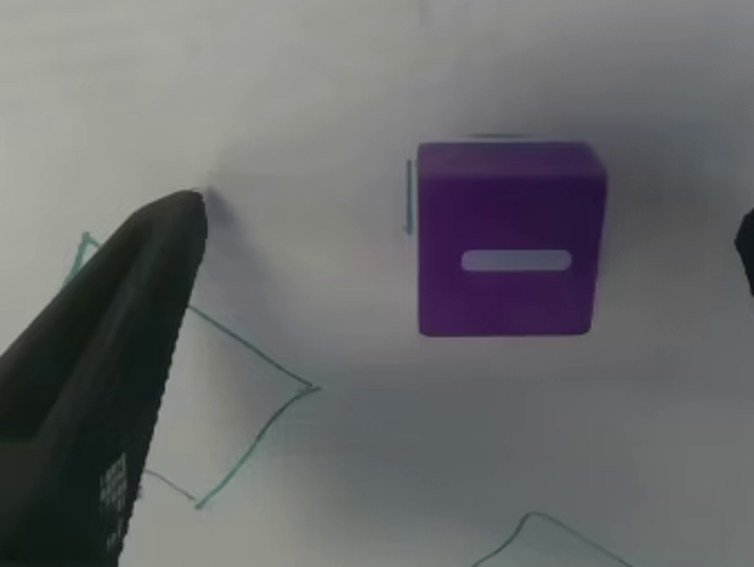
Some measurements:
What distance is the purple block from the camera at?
11.1 cm

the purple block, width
2.8 cm

